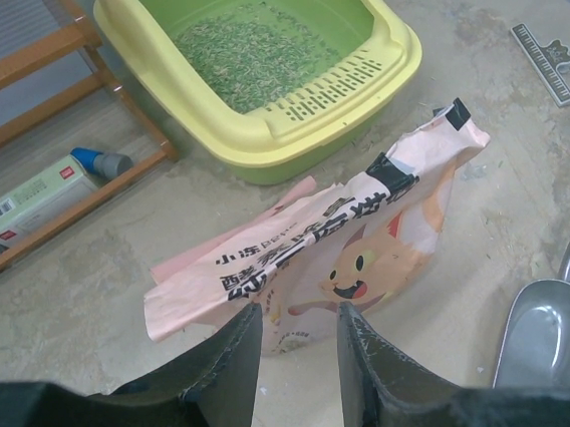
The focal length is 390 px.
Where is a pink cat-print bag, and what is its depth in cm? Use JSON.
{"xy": [351, 243], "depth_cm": 29.0}
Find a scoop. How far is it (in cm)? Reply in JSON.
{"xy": [552, 333], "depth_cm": 38.6}
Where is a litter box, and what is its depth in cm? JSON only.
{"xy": [296, 122], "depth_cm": 37.8}
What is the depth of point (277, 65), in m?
0.532
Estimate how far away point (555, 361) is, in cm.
37.3
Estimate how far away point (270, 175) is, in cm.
42.8
